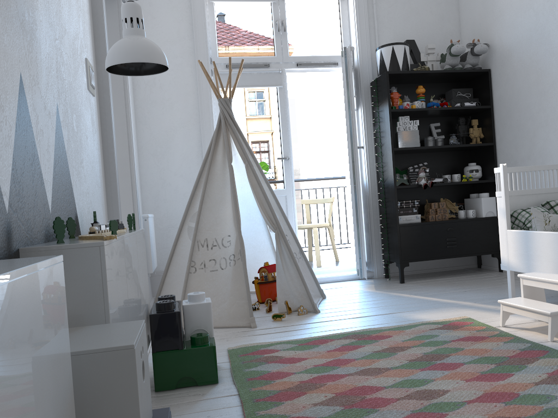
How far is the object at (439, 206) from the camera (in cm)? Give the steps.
Edges: (424, 211), (458, 207)
Actual size ≈ 29.2 cm
Size in pixels = √((458 − 424)² + (211 − 207)²) = 34 px
Focal length ≈ 480 px
Distance = focal length × actual size ÷ size in pixels = 480 × 29.2 ÷ 34 = 412.2 cm
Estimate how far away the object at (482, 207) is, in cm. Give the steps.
Edges: (464, 205), (496, 205)
Actual size ≈ 27.0 cm
Size in pixels = 496 − 464 = 32 px
Distance = focal length × actual size ÷ size in pixels = 480 × 27.0 ÷ 32 = 405.0 cm
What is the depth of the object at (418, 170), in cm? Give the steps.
Edges: (408, 173), (429, 173)
Actual size ≈ 17.9 cm
Size in pixels = 429 − 408 = 21 px
Distance = focal length × actual size ÷ size in pixels = 480 × 17.9 ÷ 21 = 409.1 cm
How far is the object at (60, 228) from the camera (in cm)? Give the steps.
Edges: (56, 217), (63, 243)
Actual size ≈ 6.4 cm
Size in pixels = √((63 − 56)² + (243 − 217)²) = 27 px
Distance = focal length × actual size ÷ size in pixels = 480 × 6.4 ÷ 27 = 113.8 cm
